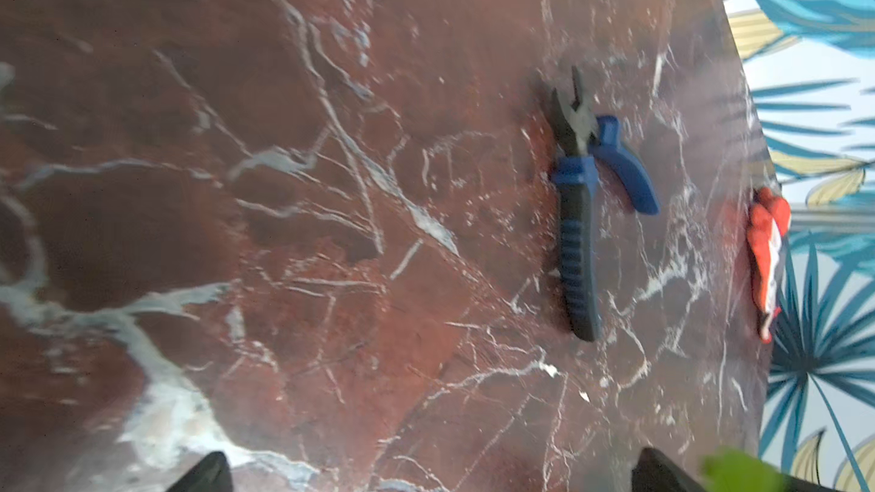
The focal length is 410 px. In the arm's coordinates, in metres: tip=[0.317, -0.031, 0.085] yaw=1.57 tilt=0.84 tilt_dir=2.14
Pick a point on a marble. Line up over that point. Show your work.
Marble: pixel (204, 217)
Where the gripper would land: (299, 378)
Error right in the image ≈ -0.029 m
Error up in the image ≈ 0.054 m
Image right, in the arm's axes = (cos(yaw), sin(yaw)) = (cos(1.57), sin(1.57)) = (0.001, 1.000)
Image up, in the arm's axes = (-sin(yaw), cos(yaw)) = (-1.000, 0.001)
Move = error right × image right + error up × image up = -0.029 × (0.001, 1.000) + 0.054 × (-1.000, 0.001) = (-0.054, -0.029) m
New position = tip + move = (0.317, -0.031) + (-0.054, -0.029) = (0.263, -0.060) m
Length of the move = √((-0.054)² + (-0.029)²) = 0.061 m
Already lined up (within 0.02 m)? 0.061 ≥ 0.02, so no
